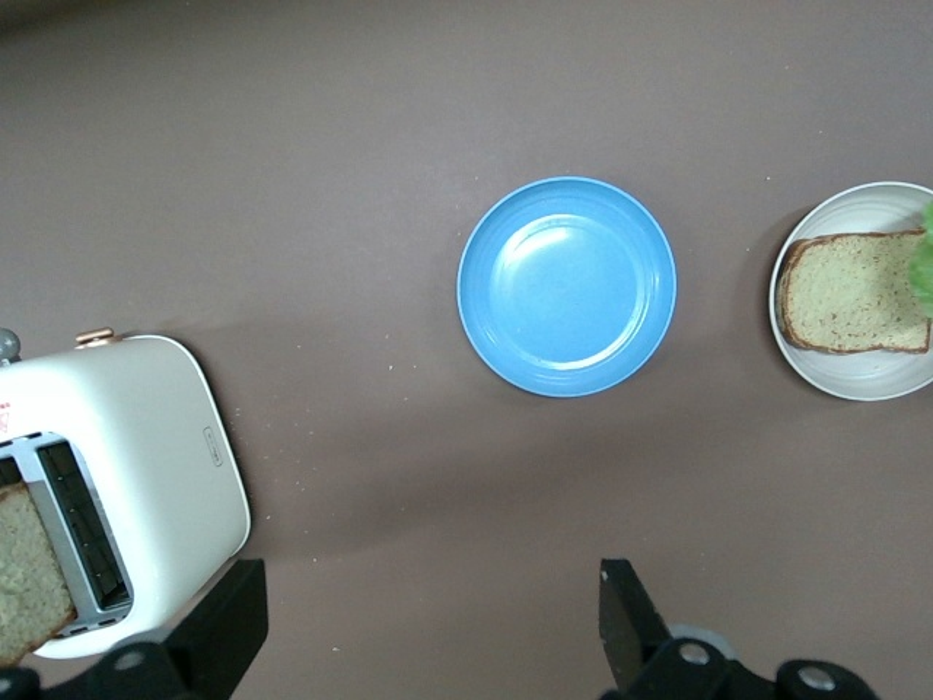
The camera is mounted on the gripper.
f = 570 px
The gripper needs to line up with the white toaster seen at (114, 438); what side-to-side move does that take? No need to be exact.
10in to the left
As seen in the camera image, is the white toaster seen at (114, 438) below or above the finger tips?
above
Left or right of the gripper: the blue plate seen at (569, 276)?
right
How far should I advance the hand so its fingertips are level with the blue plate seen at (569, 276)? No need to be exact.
approximately 15in
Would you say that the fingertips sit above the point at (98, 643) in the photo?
yes
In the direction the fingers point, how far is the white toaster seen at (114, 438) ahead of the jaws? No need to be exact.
approximately 9in
